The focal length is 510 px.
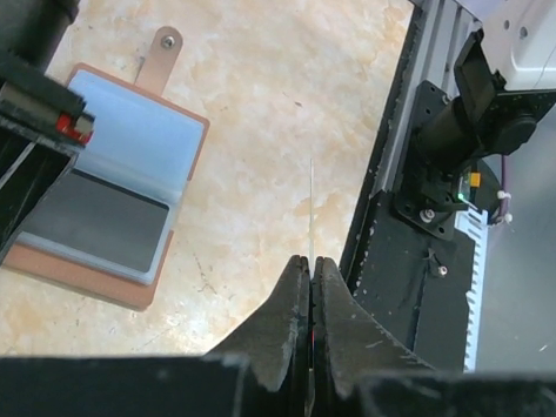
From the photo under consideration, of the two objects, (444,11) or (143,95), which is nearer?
(143,95)

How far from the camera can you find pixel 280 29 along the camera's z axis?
503mm

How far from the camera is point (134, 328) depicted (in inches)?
12.49

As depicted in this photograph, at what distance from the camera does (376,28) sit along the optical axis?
58.6cm

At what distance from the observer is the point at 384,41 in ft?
1.91

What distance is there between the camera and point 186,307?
33.7cm

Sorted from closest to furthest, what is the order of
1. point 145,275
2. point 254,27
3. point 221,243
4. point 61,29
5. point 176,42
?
1. point 61,29
2. point 145,275
3. point 221,243
4. point 176,42
5. point 254,27

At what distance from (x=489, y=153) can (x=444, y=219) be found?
7.6 centimetres

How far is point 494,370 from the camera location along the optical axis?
427mm

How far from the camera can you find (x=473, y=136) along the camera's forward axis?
17.56 inches

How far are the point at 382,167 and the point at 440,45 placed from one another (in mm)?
249

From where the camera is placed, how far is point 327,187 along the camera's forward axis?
441mm

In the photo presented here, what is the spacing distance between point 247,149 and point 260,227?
0.226ft

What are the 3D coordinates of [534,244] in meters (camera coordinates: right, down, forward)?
(0.279, 0.040, 0.534)

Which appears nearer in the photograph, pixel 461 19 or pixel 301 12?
pixel 301 12

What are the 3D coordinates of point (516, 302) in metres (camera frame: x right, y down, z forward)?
(0.233, 0.092, 0.480)

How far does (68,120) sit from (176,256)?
13.3 centimetres

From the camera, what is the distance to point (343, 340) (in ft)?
0.28

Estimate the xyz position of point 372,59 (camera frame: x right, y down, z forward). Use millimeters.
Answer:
(104, -165, 554)

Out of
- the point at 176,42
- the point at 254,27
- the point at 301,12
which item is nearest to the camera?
the point at 176,42

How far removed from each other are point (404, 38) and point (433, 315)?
1.150 ft

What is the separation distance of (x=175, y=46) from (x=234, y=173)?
0.351 ft

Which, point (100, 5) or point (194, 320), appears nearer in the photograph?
point (194, 320)
